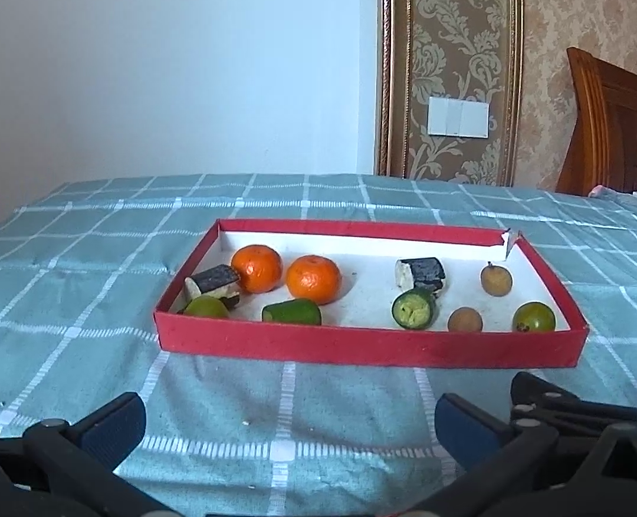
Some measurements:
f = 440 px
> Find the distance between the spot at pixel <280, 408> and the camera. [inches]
About 9.9 inches.
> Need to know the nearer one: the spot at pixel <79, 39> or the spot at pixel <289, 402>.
The spot at pixel <289, 402>.
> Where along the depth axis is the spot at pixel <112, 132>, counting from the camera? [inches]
About 34.2 inches.
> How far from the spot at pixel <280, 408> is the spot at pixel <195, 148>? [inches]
About 31.5 inches.
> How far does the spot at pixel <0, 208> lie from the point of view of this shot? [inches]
About 33.3 inches.
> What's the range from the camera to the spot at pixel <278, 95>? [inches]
About 36.9 inches.
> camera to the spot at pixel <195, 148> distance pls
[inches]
About 36.7 inches.
